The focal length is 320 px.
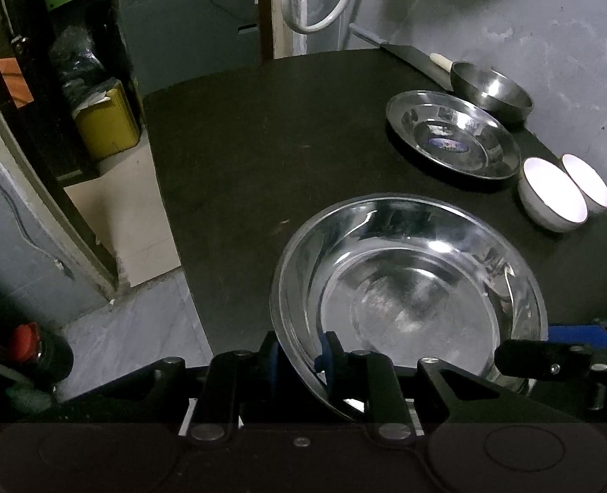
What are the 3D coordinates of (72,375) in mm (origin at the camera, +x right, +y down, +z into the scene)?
(-788, 426, 804)

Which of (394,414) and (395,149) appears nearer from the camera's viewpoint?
(394,414)

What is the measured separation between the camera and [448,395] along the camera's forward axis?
0.069m

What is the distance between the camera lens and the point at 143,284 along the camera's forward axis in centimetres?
101.8

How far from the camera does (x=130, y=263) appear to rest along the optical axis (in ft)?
3.483

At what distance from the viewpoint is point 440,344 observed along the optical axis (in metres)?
0.177

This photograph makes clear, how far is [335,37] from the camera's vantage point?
66.1 centimetres

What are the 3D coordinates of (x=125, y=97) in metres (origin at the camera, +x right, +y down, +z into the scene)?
(-0.844, -0.722, 1.228)

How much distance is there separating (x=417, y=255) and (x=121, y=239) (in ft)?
3.987

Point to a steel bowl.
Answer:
(490, 91)

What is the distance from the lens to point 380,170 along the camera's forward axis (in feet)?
0.917

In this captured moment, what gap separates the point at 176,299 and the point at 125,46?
852 millimetres

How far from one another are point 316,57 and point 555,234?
40.7 cm

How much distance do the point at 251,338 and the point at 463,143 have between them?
0.303m

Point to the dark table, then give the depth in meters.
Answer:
(255, 149), 0.292 meters

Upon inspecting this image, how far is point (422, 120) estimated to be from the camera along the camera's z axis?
0.326m

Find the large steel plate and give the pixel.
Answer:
(409, 289)

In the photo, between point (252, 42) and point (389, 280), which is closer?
point (389, 280)

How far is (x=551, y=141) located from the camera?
1.089ft

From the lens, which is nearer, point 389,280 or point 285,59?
point 389,280
